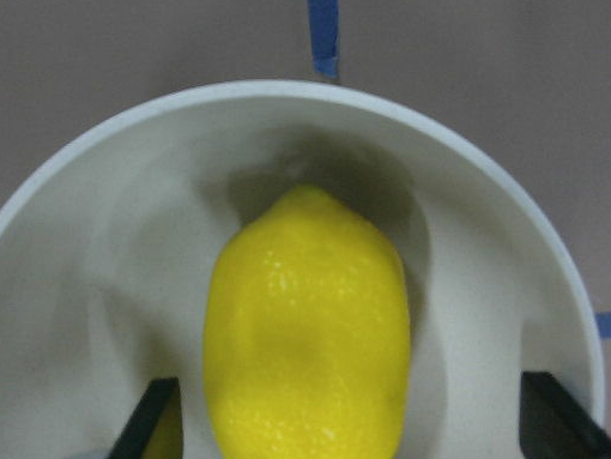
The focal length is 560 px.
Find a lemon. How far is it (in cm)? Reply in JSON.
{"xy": [307, 354], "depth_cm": 13.7}
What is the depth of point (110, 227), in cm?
16.7
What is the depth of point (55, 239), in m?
0.146
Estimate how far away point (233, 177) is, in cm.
18.3
